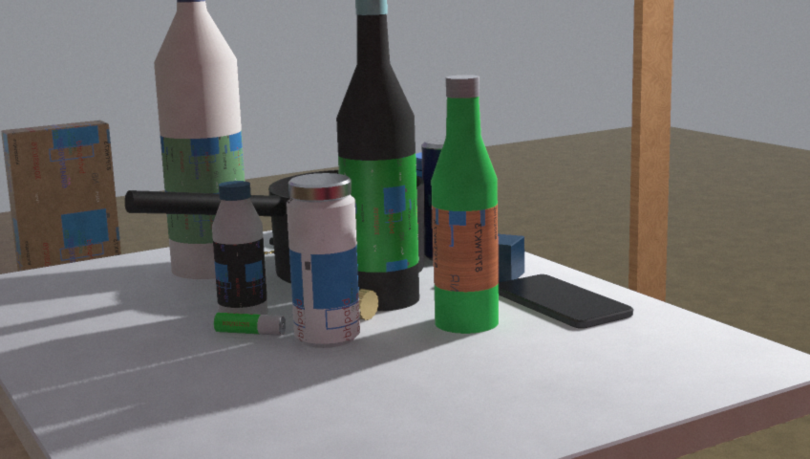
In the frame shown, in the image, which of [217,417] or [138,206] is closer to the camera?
[217,417]

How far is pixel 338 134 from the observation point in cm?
107.8

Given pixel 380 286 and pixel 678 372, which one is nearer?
pixel 678 372

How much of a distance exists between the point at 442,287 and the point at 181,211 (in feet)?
0.909

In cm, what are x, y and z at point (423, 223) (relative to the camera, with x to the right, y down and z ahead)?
(2.0, -0.7, 122.9)

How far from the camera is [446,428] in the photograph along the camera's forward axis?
2.709 feet

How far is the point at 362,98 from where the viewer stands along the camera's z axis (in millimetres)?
1056

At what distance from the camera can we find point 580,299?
108.6 centimetres

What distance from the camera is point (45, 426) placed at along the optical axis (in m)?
0.853

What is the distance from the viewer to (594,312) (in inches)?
41.28

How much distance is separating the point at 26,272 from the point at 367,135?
0.471 meters

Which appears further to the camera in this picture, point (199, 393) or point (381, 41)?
point (381, 41)

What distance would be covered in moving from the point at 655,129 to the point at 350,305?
180.5 centimetres

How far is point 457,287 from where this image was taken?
3.335 ft

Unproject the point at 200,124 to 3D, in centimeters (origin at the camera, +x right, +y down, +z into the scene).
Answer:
(-21.6, -11.0, 118.1)

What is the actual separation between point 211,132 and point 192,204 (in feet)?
0.363

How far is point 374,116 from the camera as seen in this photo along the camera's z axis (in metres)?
1.051
